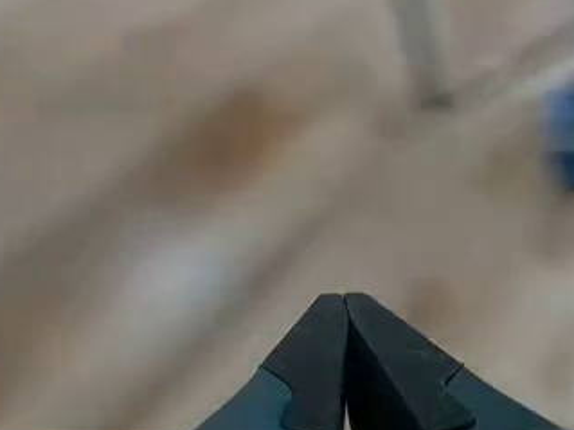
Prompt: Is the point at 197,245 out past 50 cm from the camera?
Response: No.

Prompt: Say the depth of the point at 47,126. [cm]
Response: That's 23.9 cm.

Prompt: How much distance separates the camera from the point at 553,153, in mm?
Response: Depth: 390 mm.

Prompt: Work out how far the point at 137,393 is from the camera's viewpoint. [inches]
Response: It's roughly 9.0 in from the lens.

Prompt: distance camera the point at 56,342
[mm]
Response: That's 220 mm.

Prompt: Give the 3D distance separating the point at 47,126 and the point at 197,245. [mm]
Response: Estimated: 78 mm.

